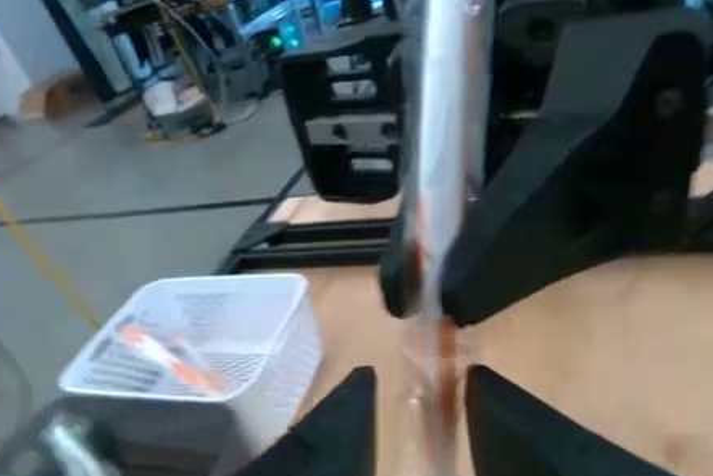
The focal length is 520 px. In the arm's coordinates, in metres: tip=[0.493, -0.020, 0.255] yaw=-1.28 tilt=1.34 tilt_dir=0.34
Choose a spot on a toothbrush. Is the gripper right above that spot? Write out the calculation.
Toothbrush: at (437, 189)
Going straight down, the gripper lands at: (417, 383)
Offset right in the image ≈ 0.011 m
Offset up in the image ≈ 0.012 m
Image right, in the arm's axes = (cos(yaw), sin(yaw)) = (cos(-1.28), sin(-1.28)) = (0.287, -0.958)
Image up, in the arm's axes = (-sin(yaw), cos(yaw)) = (0.958, 0.287)
Move = offset right * image right + offset up * image up = 0.011 * (0.287, -0.958) + 0.012 * (0.958, 0.287) = (0.015, -0.007) m
Target = tip + move = (0.493, -0.020) + (0.015, -0.007) = (0.508, -0.027) m
Distance to move = sqrt(0.015^2 + (-0.007)^2) = 0.017 m
Lined up (within 0.02 m)? 0.017 < 0.02, so yes
